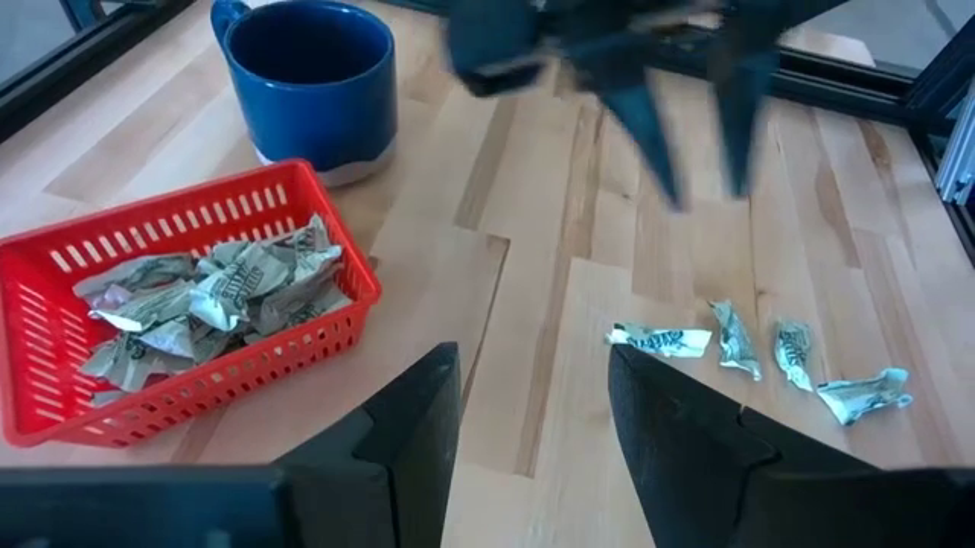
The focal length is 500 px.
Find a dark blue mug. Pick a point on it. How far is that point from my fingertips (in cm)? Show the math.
Where the fingertips would meet: at (537, 365), depth ≈ 11.0 cm
Dark blue mug: at (310, 52), depth ≈ 35.8 cm
Forward = object depth − fingertip depth = 35.8 − 11.0 = 24.8 cm
Right of the fingertips ≈ -14.3 cm
Down from the fingertips ≈ -18.5 cm
Straight-line distance = √(forward² + right² + down²) = √(24.8² + (-14.3)² + (-18.5)²) = 34.1 cm
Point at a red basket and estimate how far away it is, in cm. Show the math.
Pixel: (252, 206)
Edge pixels: (148, 199), (206, 410)
Apparent span = √((206 − 148)² + (410 − 199)²) = 219 px
Physical span ≈ 11.5 cm
Distance from the camera = focal length × physical span / apparent span = 500 × 11.5 / 219 = 26.3 cm
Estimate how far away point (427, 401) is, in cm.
7.6
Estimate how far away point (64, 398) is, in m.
0.22
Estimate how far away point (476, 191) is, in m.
0.37
